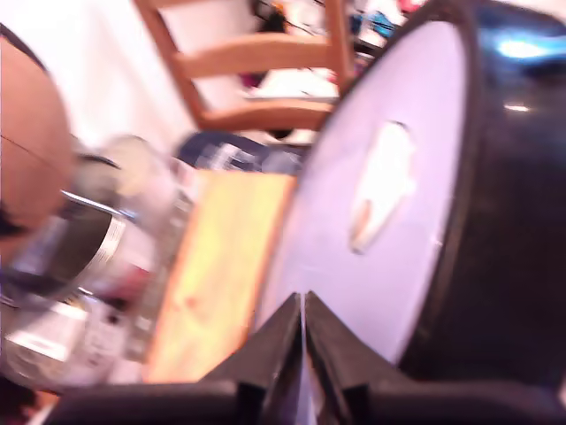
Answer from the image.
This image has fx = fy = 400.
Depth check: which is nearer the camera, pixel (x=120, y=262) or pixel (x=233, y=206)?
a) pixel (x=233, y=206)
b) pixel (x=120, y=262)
b)
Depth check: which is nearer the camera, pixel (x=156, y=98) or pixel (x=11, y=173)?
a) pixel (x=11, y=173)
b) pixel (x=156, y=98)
a)
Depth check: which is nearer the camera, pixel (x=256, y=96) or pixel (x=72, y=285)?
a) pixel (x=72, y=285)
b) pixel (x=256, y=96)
a)
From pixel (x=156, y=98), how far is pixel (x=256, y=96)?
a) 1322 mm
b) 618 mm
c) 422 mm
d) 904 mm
c)
